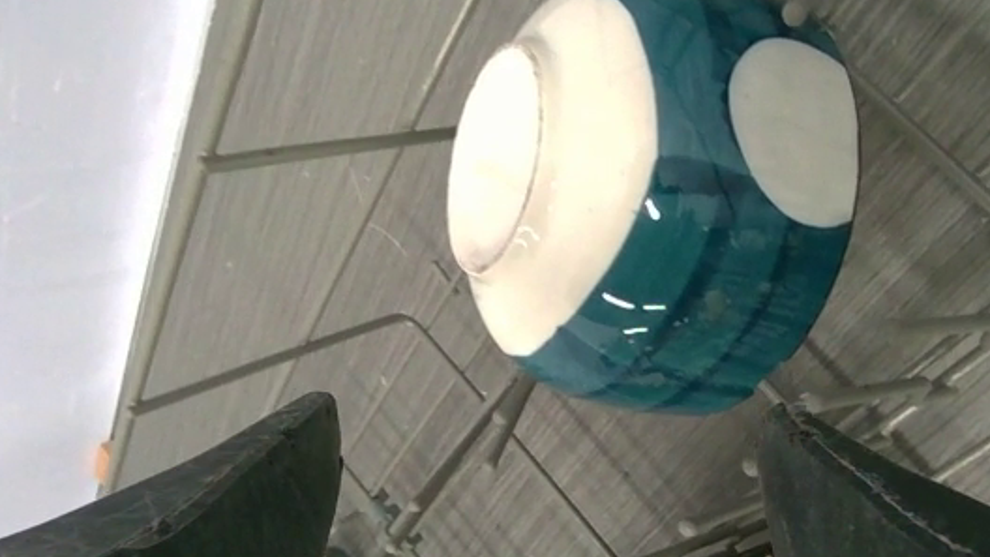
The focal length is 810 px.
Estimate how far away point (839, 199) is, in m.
0.170
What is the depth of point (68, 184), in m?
0.499
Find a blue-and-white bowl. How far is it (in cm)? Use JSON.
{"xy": [659, 154], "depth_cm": 16.1}
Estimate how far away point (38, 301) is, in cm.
55.5
